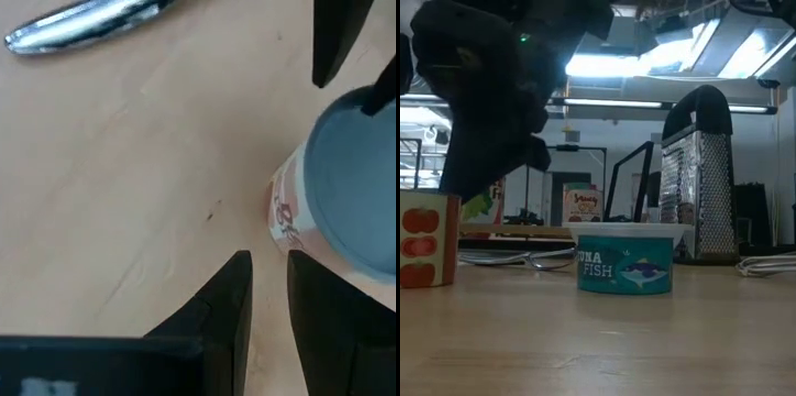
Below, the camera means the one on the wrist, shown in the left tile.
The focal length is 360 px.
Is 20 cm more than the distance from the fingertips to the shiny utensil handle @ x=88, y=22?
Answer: Yes
